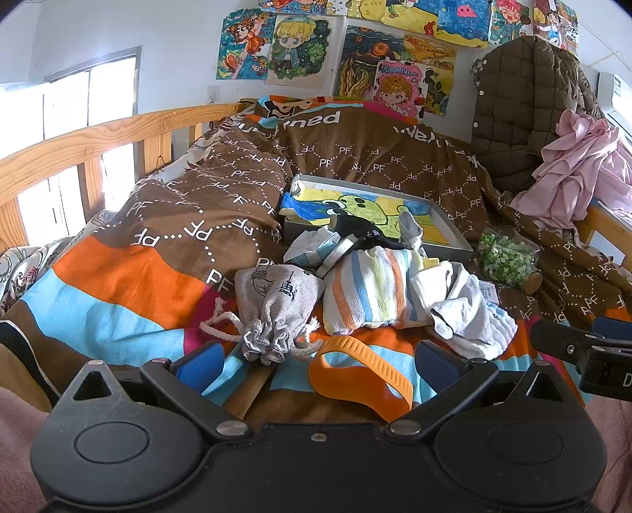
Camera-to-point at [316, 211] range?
~60.3 centimeters.
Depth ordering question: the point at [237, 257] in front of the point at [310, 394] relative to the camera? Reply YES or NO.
NO.
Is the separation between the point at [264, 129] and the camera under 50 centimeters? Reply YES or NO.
NO.
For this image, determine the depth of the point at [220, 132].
~76.2 centimeters.
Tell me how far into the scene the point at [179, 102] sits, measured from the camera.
~117.6 centimeters.
